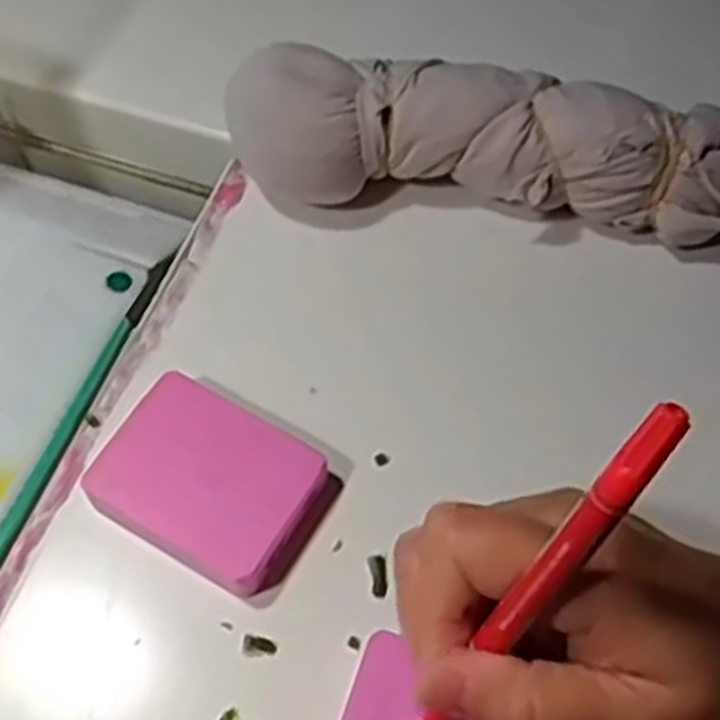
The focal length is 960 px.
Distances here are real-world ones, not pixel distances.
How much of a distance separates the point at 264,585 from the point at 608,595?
0.402 ft

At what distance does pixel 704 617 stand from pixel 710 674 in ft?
0.04

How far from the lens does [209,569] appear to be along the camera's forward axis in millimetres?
320

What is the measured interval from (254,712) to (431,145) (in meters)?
0.22

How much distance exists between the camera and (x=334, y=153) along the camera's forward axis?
371mm

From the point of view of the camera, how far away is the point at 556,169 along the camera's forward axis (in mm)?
379

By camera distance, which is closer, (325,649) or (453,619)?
(453,619)

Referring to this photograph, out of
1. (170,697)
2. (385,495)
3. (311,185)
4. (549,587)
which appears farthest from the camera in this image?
(311,185)

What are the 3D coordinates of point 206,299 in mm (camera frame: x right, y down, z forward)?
(-62, -25, 389)

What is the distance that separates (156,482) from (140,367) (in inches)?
2.39

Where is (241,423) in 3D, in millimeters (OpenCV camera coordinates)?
(-41, 22, 335)

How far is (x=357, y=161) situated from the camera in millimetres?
377

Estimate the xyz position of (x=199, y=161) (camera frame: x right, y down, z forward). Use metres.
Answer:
(-0.076, -0.094, 0.451)

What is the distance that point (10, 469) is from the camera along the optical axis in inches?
13.20

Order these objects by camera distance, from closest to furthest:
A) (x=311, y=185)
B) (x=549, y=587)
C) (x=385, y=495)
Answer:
(x=549, y=587) → (x=385, y=495) → (x=311, y=185)

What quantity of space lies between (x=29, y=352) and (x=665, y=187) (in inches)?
9.87

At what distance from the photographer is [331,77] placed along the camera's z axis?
37.2cm

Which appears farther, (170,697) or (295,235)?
(295,235)

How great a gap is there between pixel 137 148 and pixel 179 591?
0.23 metres

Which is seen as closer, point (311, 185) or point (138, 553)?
point (138, 553)

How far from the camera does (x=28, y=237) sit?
0.38 m

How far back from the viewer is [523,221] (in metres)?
0.40

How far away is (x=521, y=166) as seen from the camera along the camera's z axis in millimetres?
378
